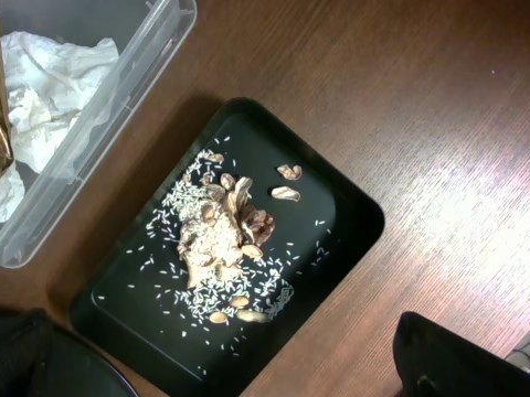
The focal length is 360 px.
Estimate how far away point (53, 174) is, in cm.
27.1
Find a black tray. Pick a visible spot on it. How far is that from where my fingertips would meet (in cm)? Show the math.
Where the fingertips would meet: at (220, 329), depth ≈ 9.5 cm
Black tray: at (119, 319), depth ≈ 37.8 cm
Forward = object depth - fingertip depth = 37.8 - 9.5 = 28.3 cm
Right of the fingertips ≈ -10.7 cm
Down from the fingertips ≈ 9.4 cm
Total distance = √(forward² + right² + down²) = √(28.3² + (-10.7)² + 9.4²) = 31.7 cm
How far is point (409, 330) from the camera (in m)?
0.087
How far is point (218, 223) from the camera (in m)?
0.354
